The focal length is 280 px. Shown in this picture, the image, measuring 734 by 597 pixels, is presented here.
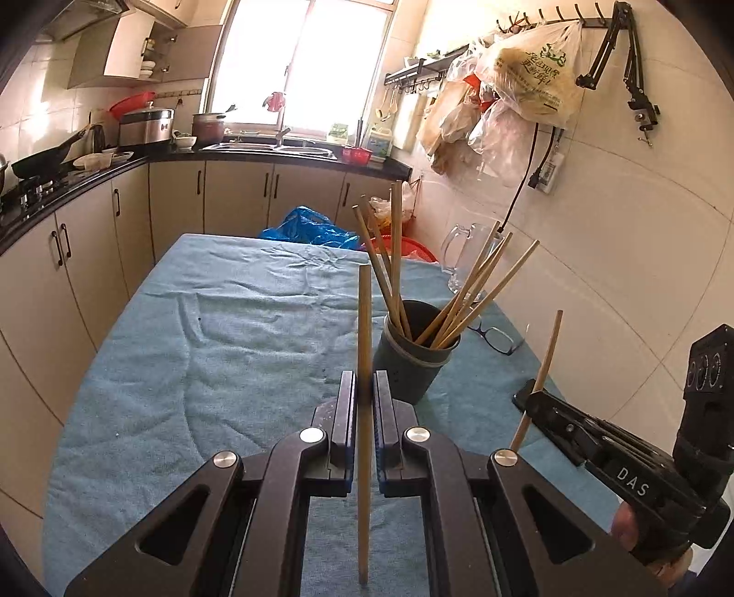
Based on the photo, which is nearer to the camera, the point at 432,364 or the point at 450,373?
the point at 432,364

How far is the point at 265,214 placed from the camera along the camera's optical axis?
1.36m

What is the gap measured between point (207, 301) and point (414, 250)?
0.82 meters

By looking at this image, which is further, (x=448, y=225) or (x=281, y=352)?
(x=448, y=225)

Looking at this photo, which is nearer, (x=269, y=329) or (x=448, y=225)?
(x=269, y=329)

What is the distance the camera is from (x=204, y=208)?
1259 mm

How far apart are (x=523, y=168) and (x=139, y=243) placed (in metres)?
1.72

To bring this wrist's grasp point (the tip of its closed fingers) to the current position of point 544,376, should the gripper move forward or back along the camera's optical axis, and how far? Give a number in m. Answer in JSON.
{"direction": "forward", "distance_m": 0.030}

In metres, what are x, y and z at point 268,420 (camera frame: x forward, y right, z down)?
(0.257, -0.098, 0.115)

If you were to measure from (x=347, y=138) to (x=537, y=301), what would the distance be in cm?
166.1

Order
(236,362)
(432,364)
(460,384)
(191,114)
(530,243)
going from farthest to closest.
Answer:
(191,114) > (530,243) > (460,384) > (236,362) > (432,364)

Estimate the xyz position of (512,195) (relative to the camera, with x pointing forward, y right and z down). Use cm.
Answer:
(69.9, 42.9, -32.2)

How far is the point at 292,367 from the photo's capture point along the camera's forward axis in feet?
1.06

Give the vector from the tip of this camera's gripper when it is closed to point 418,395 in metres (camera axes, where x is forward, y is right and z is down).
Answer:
(0.177, 0.061, 0.066)

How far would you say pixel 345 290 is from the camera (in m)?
0.49

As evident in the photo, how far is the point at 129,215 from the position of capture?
961 millimetres

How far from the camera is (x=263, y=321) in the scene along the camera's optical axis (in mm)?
372

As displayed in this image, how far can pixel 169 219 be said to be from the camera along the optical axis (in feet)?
4.04

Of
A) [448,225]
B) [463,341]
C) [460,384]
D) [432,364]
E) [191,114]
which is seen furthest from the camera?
[191,114]

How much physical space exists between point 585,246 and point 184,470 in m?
0.77

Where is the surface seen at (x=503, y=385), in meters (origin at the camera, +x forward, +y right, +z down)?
(0.384, 0.211, 0.122)

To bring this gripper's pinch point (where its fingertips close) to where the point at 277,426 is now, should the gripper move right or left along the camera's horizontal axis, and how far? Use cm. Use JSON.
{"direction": "left", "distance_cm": 8.7}

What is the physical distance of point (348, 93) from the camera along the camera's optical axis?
1.54 metres

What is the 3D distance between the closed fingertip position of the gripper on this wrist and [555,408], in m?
0.12

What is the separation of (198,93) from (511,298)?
209.4cm

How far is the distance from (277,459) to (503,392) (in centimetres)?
39.1

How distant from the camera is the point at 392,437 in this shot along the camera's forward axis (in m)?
0.08
